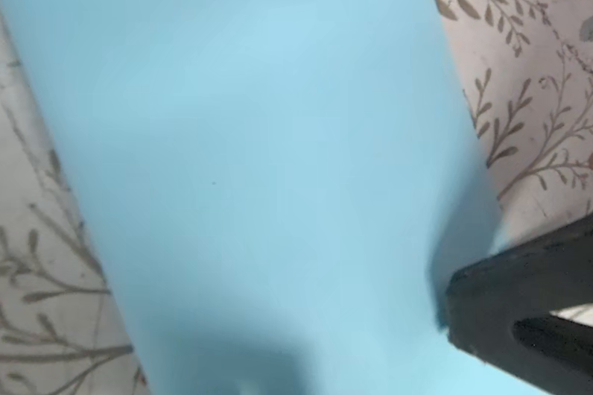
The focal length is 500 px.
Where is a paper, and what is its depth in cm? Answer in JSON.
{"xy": [233, 48], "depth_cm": 10.6}
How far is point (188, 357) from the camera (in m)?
0.10
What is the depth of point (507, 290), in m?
0.11
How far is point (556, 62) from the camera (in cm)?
14.6
